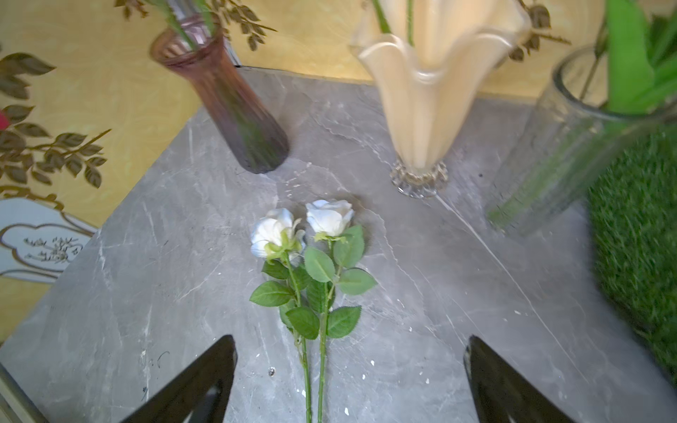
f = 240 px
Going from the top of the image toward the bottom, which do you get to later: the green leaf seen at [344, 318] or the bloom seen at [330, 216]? The green leaf.
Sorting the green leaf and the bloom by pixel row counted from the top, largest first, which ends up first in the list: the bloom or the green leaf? The green leaf.
